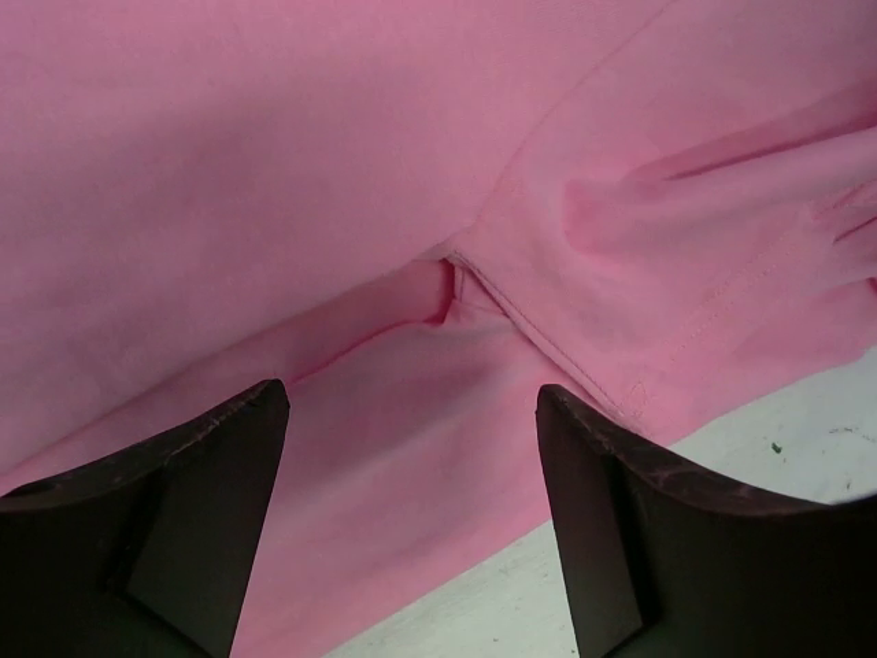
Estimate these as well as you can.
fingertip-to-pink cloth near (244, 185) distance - 7.1 cm.
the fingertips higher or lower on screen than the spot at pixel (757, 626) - Higher.
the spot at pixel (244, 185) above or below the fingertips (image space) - Above.
